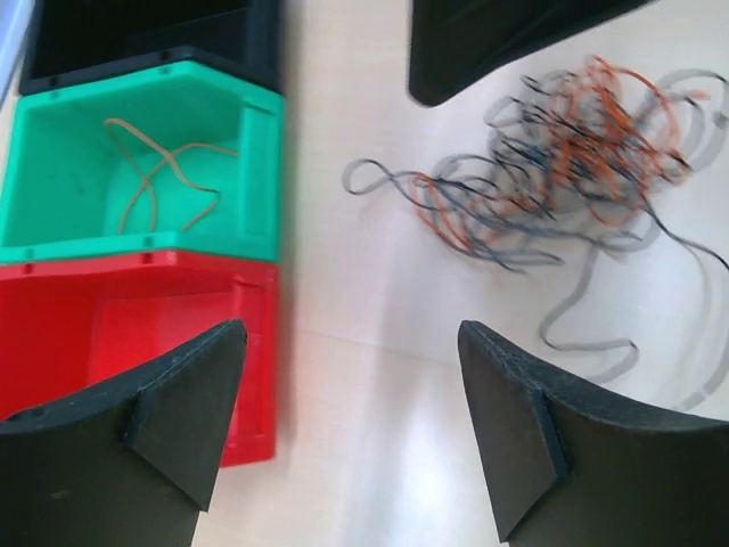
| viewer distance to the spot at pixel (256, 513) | 28.6 cm |
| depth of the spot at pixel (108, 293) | 32.3 cm |
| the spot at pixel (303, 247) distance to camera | 31.4 cm |
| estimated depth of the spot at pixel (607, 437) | 5.8 cm |
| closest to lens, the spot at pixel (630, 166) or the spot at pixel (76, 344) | The spot at pixel (630, 166) |
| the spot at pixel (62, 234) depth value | 32.2 cm |
